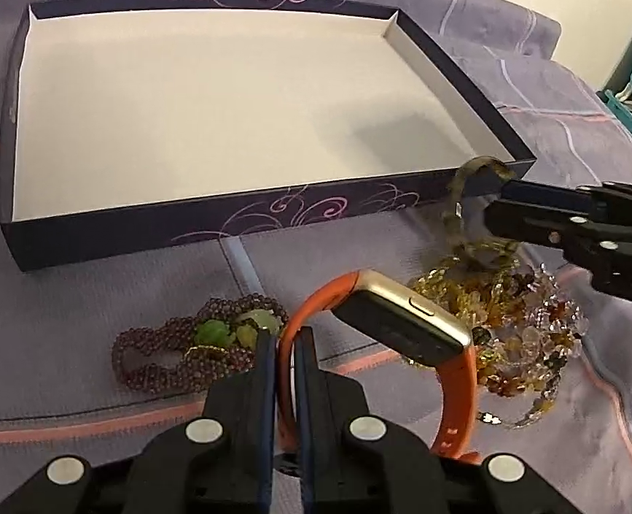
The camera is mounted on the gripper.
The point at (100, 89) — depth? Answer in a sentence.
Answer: The point at (100, 89) lies at roughly 9 inches from the camera.
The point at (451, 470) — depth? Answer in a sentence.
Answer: The point at (451, 470) lies at roughly 3 inches from the camera.
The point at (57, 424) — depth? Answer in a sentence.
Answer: The point at (57, 424) lies at roughly 5 inches from the camera.
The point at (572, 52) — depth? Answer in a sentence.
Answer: The point at (572, 52) lies at roughly 25 inches from the camera.
